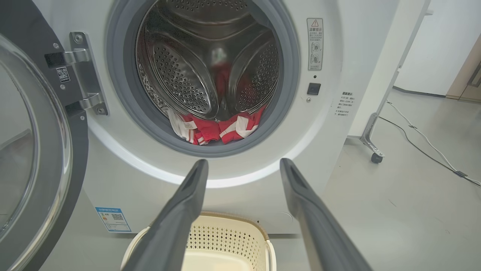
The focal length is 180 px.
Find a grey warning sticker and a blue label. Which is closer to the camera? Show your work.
Grey warning sticker: at (315, 44), depth ≈ 28.8 cm
Blue label: at (112, 219), depth ≈ 44.8 cm
Comparison: 28.8 < 44.8
Answer: grey warning sticker
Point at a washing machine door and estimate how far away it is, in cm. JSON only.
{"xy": [79, 150], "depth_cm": 27.8}
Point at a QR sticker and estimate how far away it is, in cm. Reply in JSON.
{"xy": [62, 74], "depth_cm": 24.0}
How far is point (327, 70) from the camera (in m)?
0.31
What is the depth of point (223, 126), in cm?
41.8
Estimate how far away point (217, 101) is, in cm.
65.0
